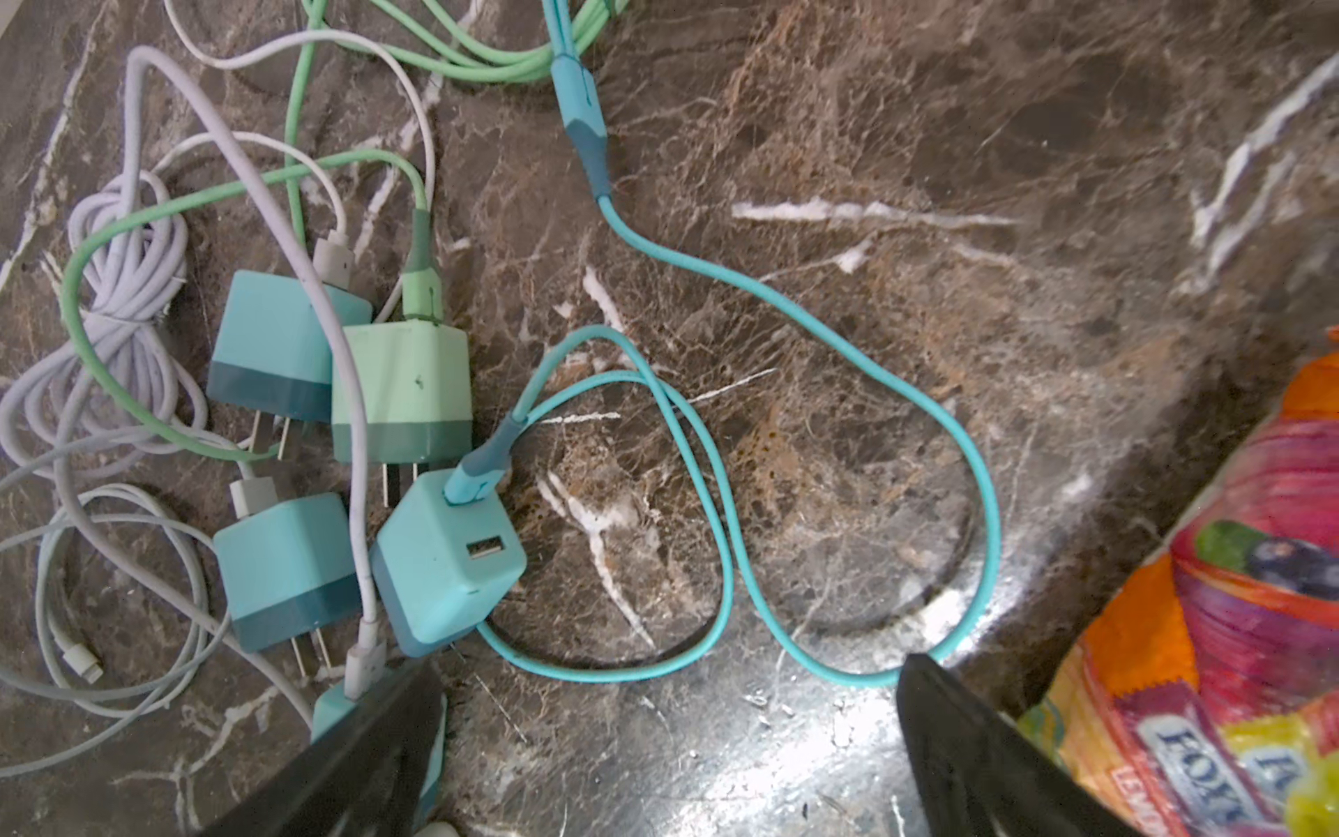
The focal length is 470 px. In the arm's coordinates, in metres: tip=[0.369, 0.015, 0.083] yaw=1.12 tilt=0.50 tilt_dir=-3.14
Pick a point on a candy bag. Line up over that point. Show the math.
Candy bag: pixel (1218, 616)
Spot straight below the gripper: (711, 564)
Gap right in the image ≈ 0.124 m
Gap up in the image ≈ 0.006 m (measured in the arm's xy plane; from this camera angle, the point appears below the landing spot)
Image right, in the arm's axes = (cos(yaw), sin(yaw)) = (cos(1.12), sin(1.12)) = (0.436, 0.900)
Image up, in the arm's axes = (-sin(yaw), cos(yaw)) = (-0.900, 0.436)
Move = gap right × image right + gap up × image up = 0.124 × (0.436, 0.900) + 0.006 × (-0.900, 0.436) = (0.049, 0.114) m
New position = tip + move = (0.369, 0.015) + (0.049, 0.114) = (0.418, 0.129) m
Length of the move = √(0.049² + 0.114²) = 0.124 m
Lined up before the move (within 0.02 m)? 0.124 ≥ 0.02, so no
